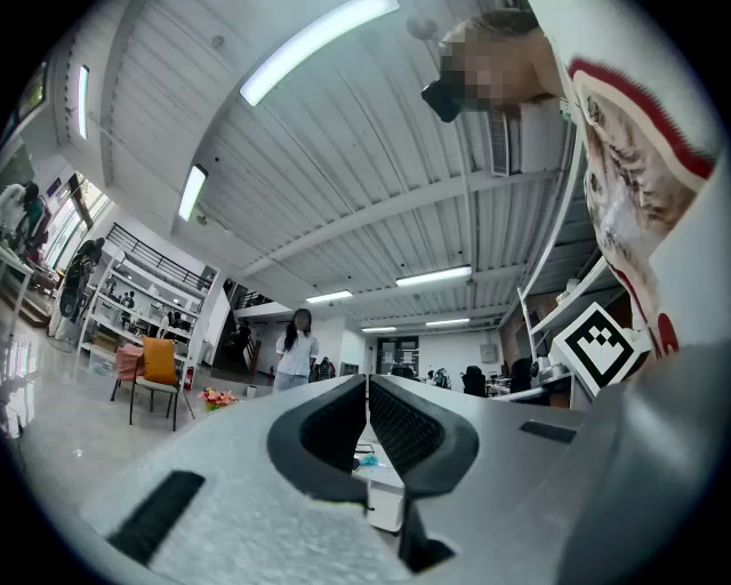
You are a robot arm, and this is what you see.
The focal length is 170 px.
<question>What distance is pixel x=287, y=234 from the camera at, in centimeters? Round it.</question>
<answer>Approximately 269 cm.</answer>
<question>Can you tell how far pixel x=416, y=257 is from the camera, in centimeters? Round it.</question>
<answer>Somewhere near 295 cm.</answer>
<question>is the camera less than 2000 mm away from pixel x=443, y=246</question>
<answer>no</answer>
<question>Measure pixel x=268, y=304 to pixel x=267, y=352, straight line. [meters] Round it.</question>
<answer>I get 1.91 m.</answer>
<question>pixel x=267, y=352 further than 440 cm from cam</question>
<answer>yes</answer>
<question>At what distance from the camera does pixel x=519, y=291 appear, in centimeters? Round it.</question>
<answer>The camera is 177 cm from pixel x=519, y=291.</answer>
